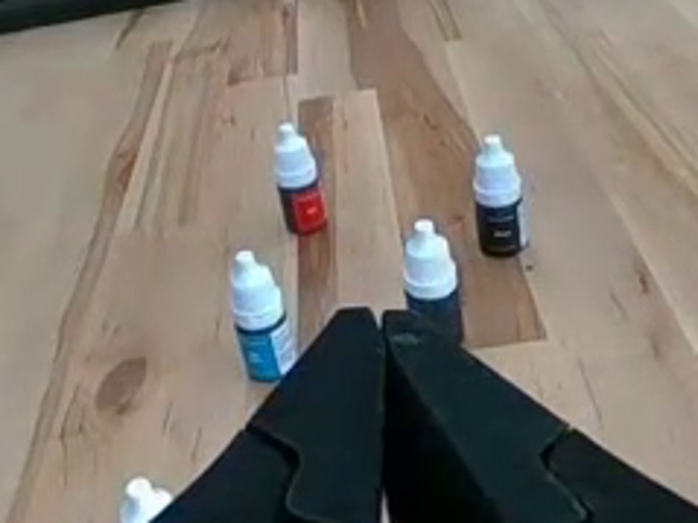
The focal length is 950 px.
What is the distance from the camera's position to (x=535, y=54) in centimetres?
53.4

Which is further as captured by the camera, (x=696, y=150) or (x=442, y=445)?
(x=696, y=150)

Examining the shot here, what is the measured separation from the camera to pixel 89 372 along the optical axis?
362 mm

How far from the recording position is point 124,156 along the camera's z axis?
1.685 ft

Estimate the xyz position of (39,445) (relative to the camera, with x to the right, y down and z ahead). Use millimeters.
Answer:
(-109, 64, 333)

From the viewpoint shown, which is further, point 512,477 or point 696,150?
point 696,150

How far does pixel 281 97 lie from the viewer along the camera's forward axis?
542 mm

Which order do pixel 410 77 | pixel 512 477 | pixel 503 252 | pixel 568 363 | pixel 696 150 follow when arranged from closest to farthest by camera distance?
1. pixel 512 477
2. pixel 568 363
3. pixel 503 252
4. pixel 696 150
5. pixel 410 77

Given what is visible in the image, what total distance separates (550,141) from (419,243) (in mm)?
153

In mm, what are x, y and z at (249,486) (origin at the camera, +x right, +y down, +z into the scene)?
(-7, 15, 67)

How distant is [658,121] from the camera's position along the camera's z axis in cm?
45.0

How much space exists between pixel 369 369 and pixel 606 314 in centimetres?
27.0

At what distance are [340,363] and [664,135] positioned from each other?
1.255 ft

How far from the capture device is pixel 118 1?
72.5 cm

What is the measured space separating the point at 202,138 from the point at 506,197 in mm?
207

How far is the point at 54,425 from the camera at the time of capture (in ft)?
1.118

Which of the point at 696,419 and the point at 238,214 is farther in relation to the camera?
the point at 238,214

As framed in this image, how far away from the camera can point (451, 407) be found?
0.265 feet

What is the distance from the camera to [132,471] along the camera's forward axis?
1.036 ft

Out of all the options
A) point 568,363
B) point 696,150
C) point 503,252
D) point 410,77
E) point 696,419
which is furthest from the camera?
point 410,77

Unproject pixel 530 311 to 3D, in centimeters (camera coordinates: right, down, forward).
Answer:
(6.4, 1.7, 35.2)

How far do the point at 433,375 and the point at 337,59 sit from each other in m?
0.503
